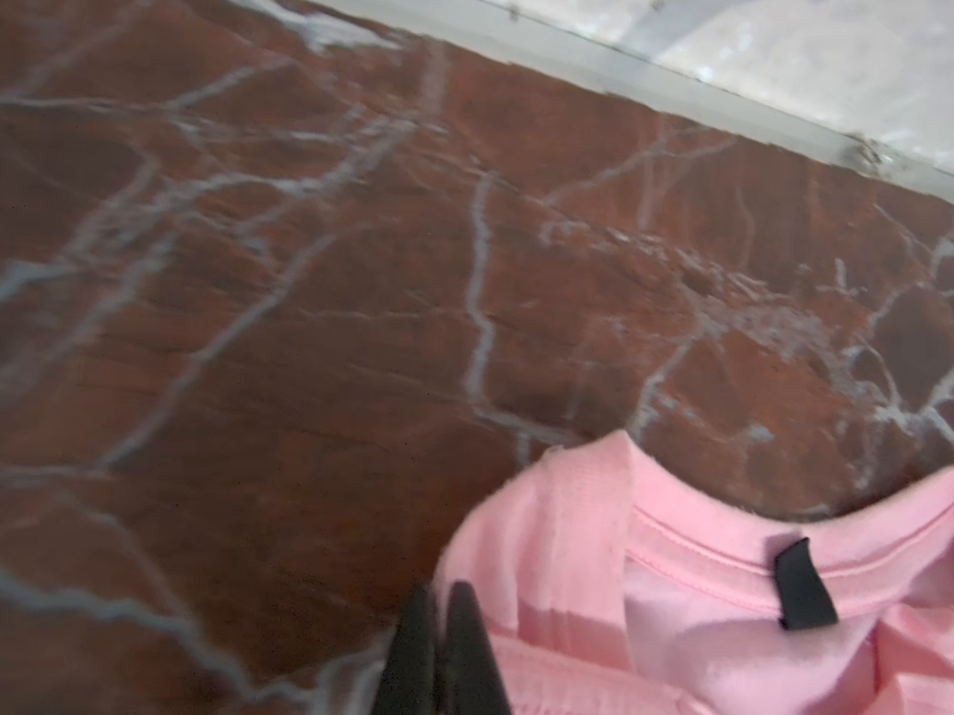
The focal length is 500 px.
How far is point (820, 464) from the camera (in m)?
0.153
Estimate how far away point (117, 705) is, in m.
0.087
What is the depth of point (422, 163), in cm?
12.1
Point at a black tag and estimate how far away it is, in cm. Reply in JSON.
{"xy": [808, 609], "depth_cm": 13.7}
